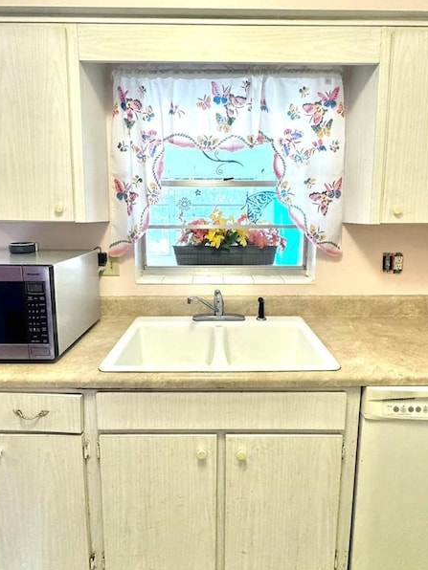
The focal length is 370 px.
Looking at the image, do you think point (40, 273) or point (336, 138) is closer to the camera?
point (40, 273)

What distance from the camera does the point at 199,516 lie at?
136 centimetres

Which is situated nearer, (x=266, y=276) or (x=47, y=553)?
(x=47, y=553)

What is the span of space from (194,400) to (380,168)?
114 centimetres

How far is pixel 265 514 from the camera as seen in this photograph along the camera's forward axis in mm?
1366

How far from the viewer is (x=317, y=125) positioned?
1.64 metres

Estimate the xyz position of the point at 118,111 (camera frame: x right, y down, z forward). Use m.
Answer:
(-0.43, -0.79, 1.64)

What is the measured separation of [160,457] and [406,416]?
2.78ft

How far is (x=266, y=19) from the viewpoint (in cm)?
133

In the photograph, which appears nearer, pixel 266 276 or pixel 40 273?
pixel 40 273

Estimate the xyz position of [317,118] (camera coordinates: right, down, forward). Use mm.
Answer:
(473, -764, 1631)

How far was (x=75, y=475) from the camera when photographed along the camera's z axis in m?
1.34

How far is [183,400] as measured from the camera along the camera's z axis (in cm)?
128

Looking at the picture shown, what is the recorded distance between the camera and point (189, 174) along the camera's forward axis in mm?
1801

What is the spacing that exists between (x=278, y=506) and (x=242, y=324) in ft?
2.35

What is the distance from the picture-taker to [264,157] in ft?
5.81

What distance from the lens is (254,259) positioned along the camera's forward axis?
75.1 inches

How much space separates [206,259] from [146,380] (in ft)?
2.70

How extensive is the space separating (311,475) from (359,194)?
113 centimetres

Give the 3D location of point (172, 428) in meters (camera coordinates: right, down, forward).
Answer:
(-0.14, 0.49, 1.30)

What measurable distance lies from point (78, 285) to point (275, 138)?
3.56 ft
